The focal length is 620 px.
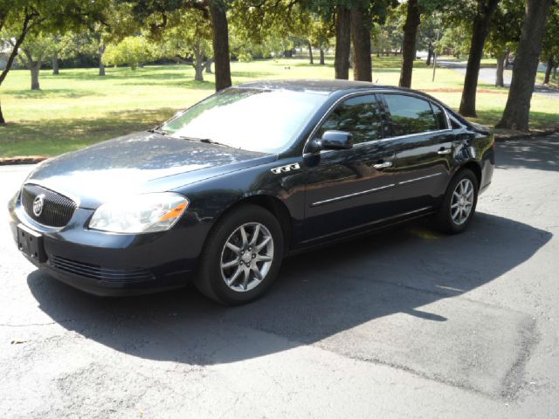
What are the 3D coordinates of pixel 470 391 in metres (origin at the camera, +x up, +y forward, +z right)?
(-1.05, 3.56, 1.10)

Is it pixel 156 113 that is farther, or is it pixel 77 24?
pixel 156 113

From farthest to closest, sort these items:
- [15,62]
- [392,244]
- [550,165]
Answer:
1. [15,62]
2. [550,165]
3. [392,244]

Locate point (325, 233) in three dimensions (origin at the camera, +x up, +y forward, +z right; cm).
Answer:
(-20, 521, 39)

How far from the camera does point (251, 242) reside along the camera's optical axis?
4.60 meters

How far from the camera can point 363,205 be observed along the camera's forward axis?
5.47m

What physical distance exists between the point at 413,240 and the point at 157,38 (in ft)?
58.8

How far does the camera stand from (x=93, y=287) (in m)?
4.10

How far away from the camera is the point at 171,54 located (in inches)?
2007

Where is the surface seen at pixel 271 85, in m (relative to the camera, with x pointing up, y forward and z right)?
(1.19, 5.89, -0.08)

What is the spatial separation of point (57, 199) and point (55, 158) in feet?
3.55

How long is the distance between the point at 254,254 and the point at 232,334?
705mm

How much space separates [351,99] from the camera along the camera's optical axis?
18.1 ft

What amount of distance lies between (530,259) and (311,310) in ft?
8.78

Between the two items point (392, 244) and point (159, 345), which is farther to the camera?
point (392, 244)

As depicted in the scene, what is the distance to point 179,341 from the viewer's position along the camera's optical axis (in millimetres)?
4047

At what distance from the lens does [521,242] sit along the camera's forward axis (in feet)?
21.8

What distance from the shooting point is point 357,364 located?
3826mm

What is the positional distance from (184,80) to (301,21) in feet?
96.2

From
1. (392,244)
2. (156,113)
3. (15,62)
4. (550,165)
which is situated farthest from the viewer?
(15,62)

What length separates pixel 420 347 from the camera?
4.07 metres

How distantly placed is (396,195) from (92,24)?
15758mm

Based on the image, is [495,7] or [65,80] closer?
[495,7]
